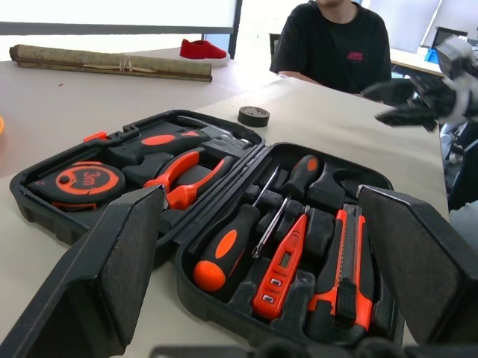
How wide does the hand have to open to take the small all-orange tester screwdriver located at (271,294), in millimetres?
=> 18 mm
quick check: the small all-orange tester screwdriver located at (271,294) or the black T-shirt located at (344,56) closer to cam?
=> the small all-orange tester screwdriver
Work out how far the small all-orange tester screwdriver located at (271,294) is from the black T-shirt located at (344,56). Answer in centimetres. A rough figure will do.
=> 95 cm
